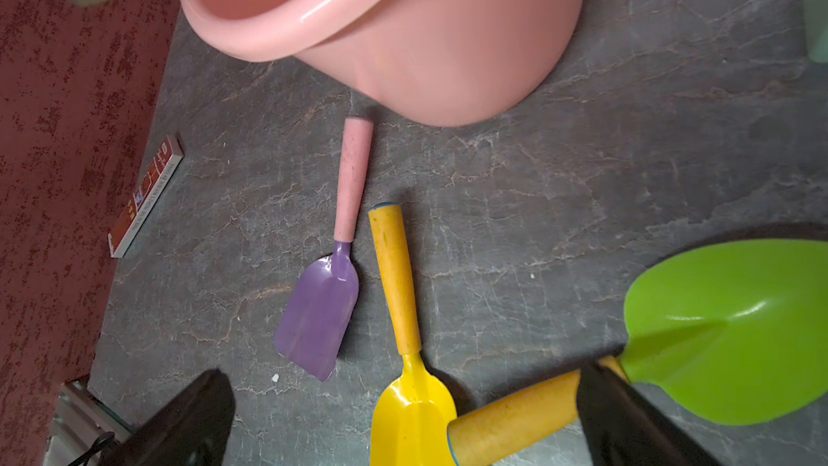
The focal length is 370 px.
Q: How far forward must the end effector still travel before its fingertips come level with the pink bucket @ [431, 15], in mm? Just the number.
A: 115
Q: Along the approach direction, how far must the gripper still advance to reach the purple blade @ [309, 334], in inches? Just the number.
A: 6.6
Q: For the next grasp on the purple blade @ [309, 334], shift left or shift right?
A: left
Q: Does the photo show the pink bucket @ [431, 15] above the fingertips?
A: yes
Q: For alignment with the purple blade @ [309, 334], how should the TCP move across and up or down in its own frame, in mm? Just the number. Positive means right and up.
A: [-80, -166]
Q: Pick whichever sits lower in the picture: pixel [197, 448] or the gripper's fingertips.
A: pixel [197, 448]
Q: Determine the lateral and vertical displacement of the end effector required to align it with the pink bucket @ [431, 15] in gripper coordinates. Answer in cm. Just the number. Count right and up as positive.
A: [1.2, 7.4]
